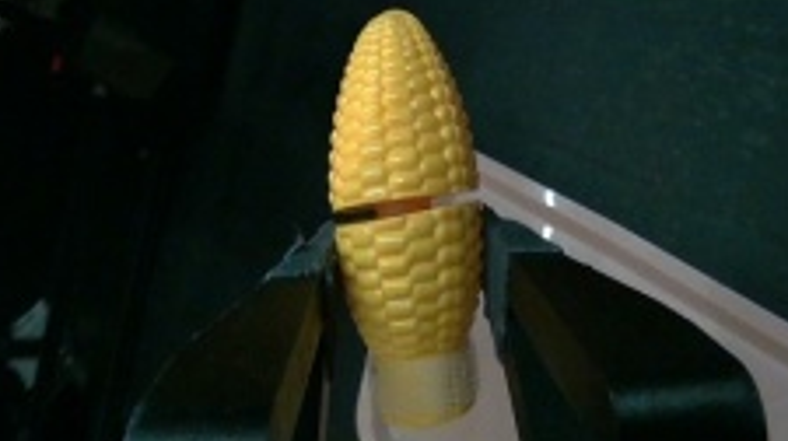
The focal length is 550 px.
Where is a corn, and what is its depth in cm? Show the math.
Position in the image: (401, 141)
Endpoints: (343, 223), (479, 213)
Size in the image = √((479 - 343)² + (223 - 213)²) = 136 px
Real size ≈ 3.2 cm
Distance from the camera = focal length × real size / size in the image = 550 × 3.2 / 136 = 12.9 cm
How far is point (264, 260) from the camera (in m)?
0.406
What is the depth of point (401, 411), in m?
0.123
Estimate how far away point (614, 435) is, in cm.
7.3
